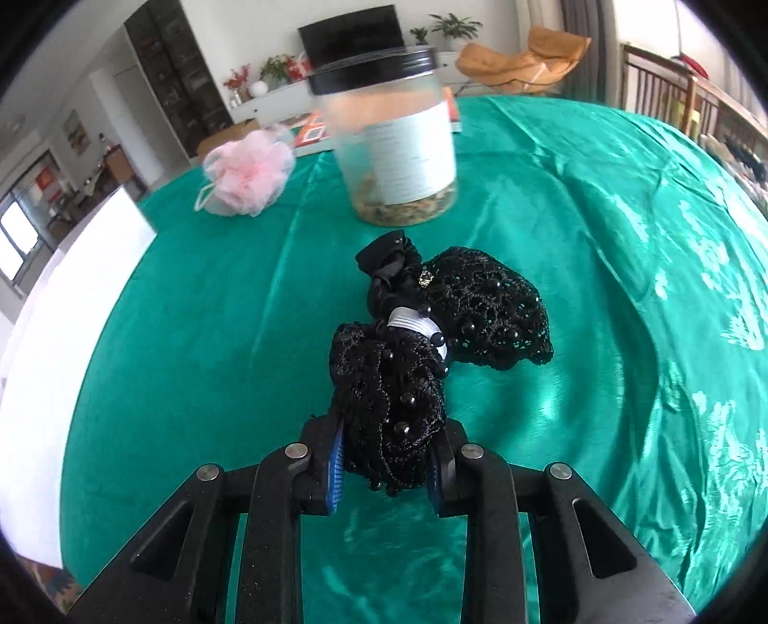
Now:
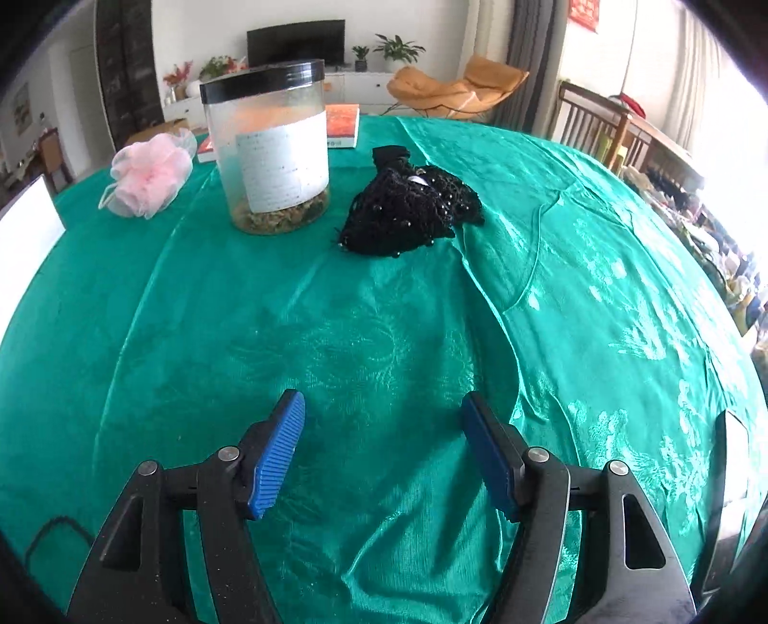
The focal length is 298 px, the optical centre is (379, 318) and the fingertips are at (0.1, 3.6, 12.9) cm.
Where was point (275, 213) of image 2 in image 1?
[409, 204]
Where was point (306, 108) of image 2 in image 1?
[430, 96]
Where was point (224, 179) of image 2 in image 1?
[347, 171]
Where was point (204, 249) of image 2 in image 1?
[331, 243]
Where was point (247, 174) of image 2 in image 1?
[378, 165]
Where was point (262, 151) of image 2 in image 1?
[393, 142]
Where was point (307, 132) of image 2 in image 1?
[433, 120]
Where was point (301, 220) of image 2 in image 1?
[434, 210]
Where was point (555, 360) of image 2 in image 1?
[683, 351]
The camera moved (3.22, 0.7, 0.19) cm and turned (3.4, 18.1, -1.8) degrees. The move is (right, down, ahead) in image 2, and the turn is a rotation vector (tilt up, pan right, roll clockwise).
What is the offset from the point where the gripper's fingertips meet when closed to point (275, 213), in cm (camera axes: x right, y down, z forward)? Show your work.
Match in image 1: (409, 204)
Lens distortion: too large to triangulate
Estimated depth ≈ 18.2 cm
Right of the camera ≈ -6.9 cm
Down from the camera ≈ -7.0 cm
Offset = (right, down, depth) − fingertips = (-6.9, -7.0, 18.2) − (0.1, 3.6, 12.9) = (-7.0, -10.6, 5.3) cm
Is that point where the fingertips would close? no
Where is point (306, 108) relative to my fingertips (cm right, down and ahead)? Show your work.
Match in image 1: (430, 96)
Lens distortion: too large to triangulate
Estimated depth ≈ 14.0 cm
Right of the camera ≈ -4.3 cm
Down from the camera ≈ -12.4 cm
Offset = (right, down, depth) − fingertips = (-4.3, -12.4, 14.0) − (0.1, 3.6, 12.9) = (-4.4, -16.0, 1.1) cm
Is that point where the fingertips would close? no
